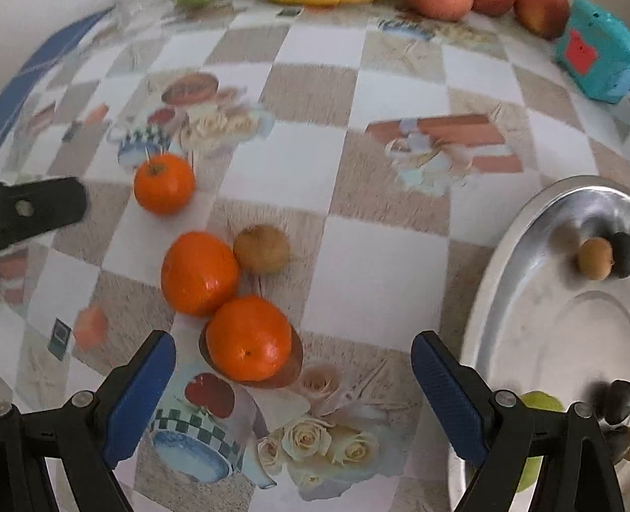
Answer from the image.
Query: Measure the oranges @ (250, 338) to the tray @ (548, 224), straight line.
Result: 0.159 m
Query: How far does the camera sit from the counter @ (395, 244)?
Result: 0.157 m
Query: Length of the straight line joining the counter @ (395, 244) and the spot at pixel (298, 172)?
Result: 0.069 m
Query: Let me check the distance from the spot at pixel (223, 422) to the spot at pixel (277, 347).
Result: 0.053 m
